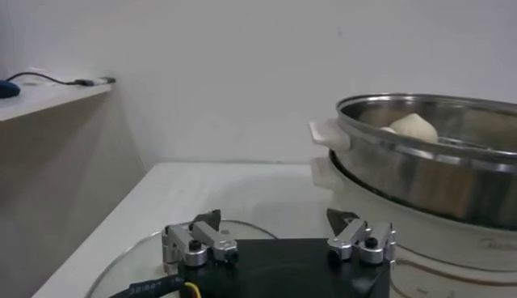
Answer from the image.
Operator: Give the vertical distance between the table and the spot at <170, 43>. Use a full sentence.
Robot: The spot at <170, 43> is 0.299 m above the table.
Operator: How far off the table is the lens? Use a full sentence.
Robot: The camera is 0.305 m above the table.
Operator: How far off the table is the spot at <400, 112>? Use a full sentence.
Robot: Relative to the table, the height of the spot at <400, 112> is 0.191 m.
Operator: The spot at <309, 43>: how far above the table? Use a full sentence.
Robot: Relative to the table, the height of the spot at <309, 43> is 0.299 m.
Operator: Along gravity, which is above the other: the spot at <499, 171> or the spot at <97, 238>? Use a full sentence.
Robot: The one that's higher is the spot at <499, 171>.
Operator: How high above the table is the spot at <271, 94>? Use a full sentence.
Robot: Relative to the table, the height of the spot at <271, 94> is 0.183 m.
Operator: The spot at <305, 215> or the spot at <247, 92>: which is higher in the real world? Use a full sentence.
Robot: The one that's higher is the spot at <247, 92>.
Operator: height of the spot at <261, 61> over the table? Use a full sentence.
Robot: Relative to the table, the height of the spot at <261, 61> is 0.259 m.
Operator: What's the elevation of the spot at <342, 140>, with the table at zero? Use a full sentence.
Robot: The spot at <342, 140> is 0.191 m above the table.
